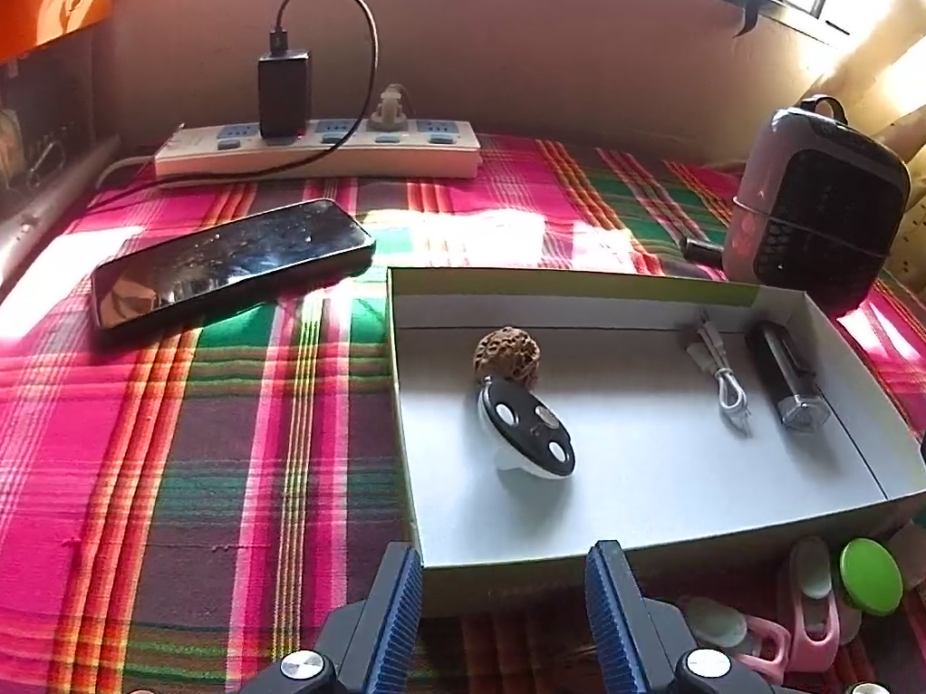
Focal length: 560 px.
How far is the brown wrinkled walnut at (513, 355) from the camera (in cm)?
22.8
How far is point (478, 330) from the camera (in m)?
0.265
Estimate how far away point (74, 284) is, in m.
0.252
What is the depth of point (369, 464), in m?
0.205
